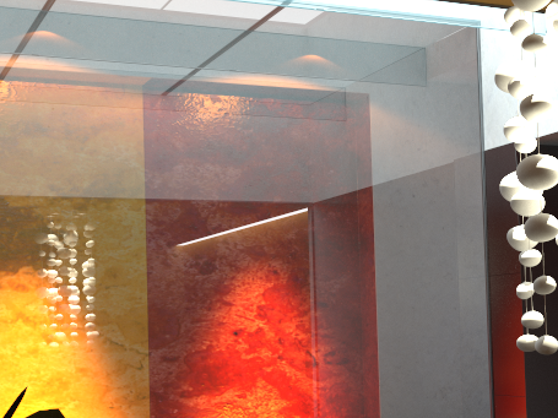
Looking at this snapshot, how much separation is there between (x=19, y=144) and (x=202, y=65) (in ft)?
4.74

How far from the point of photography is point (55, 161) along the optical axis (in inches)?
298

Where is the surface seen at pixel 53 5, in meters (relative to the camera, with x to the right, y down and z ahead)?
(-1.54, -1.39, 7.69)

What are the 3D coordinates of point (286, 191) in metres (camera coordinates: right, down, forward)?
(0.06, -0.13, 8.17)

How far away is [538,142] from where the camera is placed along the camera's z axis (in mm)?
8415

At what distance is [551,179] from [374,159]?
5054 millimetres

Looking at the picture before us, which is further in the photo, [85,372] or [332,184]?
[332,184]

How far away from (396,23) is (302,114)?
114cm

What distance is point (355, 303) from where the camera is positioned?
828cm

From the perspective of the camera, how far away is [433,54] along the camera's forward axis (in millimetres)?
8786

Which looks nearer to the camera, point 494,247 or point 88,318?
point 88,318

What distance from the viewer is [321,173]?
830cm

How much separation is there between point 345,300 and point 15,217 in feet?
8.16

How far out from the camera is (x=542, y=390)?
8260 millimetres

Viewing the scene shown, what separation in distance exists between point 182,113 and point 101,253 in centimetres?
117

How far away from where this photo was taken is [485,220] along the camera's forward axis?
8.79 metres

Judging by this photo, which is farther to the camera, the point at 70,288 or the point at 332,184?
the point at 332,184

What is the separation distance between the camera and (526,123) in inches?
152

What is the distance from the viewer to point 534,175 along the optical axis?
344 cm

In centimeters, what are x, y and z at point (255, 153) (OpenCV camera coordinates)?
(-17, -40, 811)

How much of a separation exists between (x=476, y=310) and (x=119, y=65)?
11.1ft
